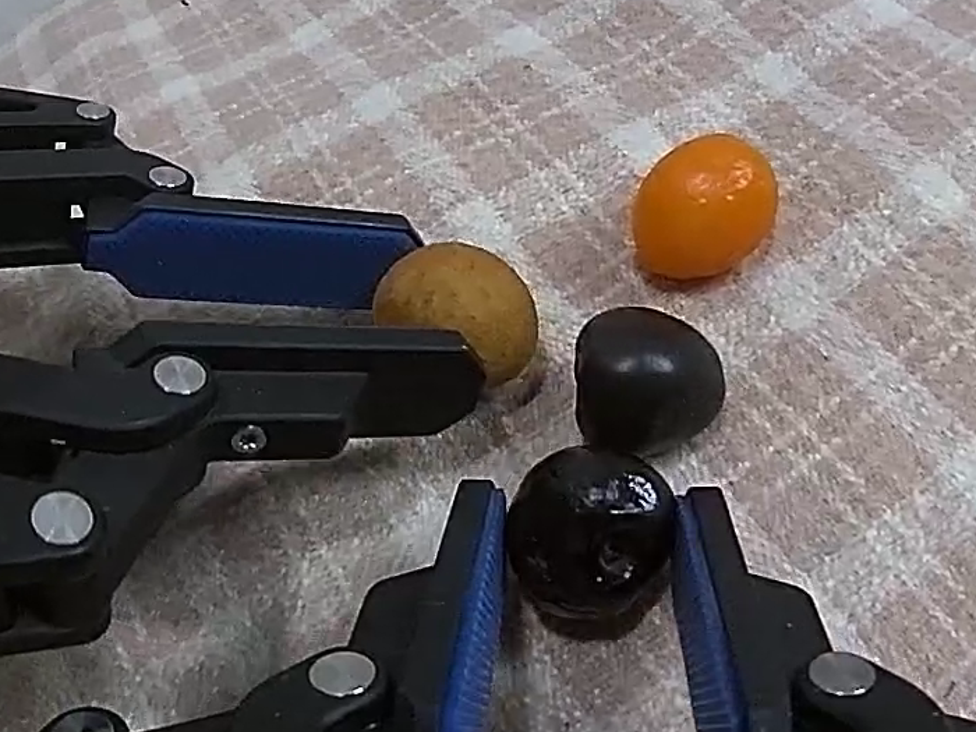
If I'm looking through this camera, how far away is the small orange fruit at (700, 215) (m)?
0.150
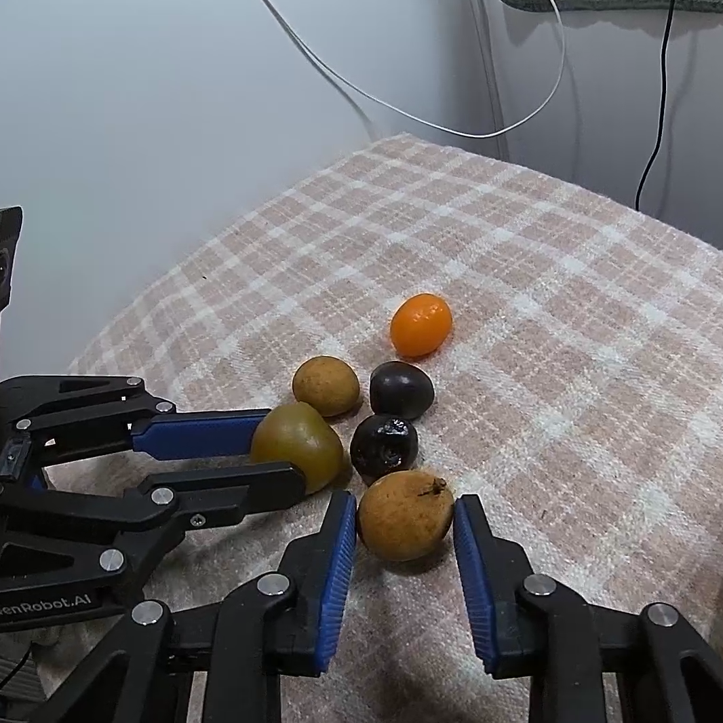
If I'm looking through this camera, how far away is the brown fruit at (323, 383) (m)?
0.165
